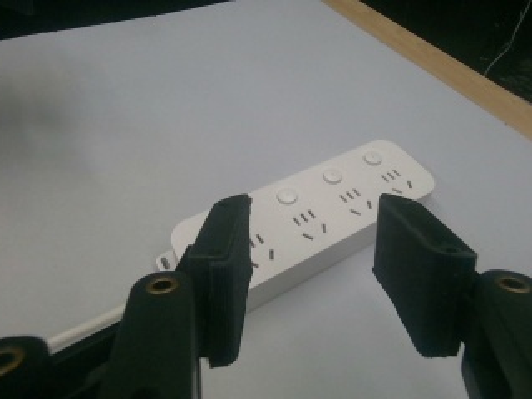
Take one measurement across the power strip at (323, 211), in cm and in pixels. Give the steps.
Actual size ≈ 7.3 cm
Edges: (301, 171), (347, 255)
Apparent size = sqrt((347 - 301)^2 + (255 - 171)^2) = 96 px
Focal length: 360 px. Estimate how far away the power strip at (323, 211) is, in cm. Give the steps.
Distance = focal length * actual size / apparent size = 360 * 7.3 / 96 = 27.4 cm
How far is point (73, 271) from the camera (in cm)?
25.1
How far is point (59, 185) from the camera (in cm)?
29.9
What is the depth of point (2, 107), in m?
0.36
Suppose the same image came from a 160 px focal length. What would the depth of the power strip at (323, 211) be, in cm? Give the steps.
Distance = focal length * actual size / apparent size = 160 * 7.3 / 96 = 12.2 cm
